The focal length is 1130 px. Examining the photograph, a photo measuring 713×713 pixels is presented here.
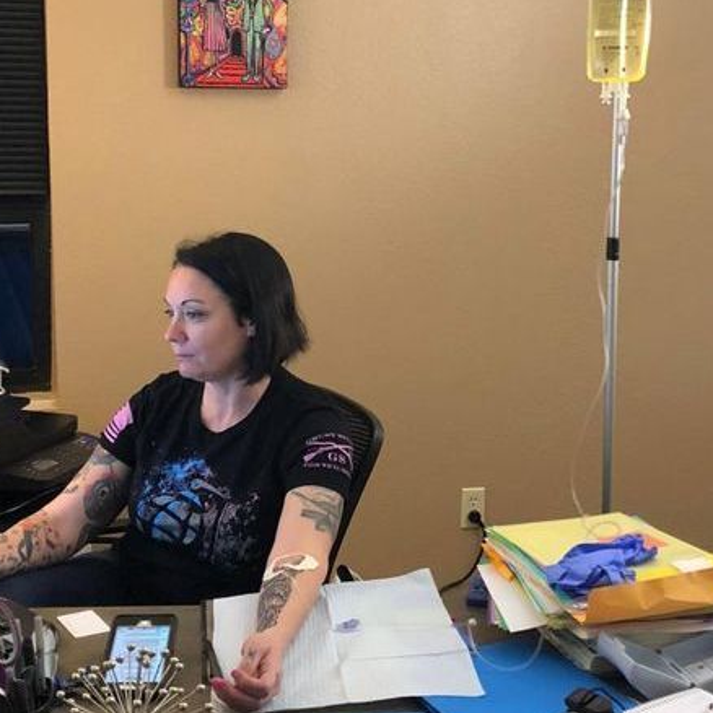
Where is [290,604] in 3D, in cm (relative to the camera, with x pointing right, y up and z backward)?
(-9, -33, -150)

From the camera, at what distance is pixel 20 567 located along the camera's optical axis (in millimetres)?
1861

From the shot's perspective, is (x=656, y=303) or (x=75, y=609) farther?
(x=656, y=303)

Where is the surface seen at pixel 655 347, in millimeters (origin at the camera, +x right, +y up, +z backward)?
(898, 27, -3470)

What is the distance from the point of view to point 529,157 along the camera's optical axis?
10.9ft

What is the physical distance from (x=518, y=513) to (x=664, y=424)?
53cm

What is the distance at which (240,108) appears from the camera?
3.07 m

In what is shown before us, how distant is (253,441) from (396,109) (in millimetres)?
1555

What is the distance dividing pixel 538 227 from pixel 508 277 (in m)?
0.17

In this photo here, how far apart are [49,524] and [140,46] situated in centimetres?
155

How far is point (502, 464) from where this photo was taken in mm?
3395

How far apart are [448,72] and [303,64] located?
42cm

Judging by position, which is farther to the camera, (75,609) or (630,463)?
(630,463)

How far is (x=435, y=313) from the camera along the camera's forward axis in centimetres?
329

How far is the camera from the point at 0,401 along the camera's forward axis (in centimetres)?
280

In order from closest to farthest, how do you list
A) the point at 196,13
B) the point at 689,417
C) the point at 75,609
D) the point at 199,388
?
the point at 75,609 → the point at 199,388 → the point at 196,13 → the point at 689,417

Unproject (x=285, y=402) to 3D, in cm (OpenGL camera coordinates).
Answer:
(-12, -8, -193)

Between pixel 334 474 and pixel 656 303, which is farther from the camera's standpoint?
pixel 656 303

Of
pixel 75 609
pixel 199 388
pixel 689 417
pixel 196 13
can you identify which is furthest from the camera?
pixel 689 417

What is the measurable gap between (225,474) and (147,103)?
1449 mm

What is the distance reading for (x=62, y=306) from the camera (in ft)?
9.94

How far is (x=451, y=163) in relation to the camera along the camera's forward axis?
325cm

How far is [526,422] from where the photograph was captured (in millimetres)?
3400
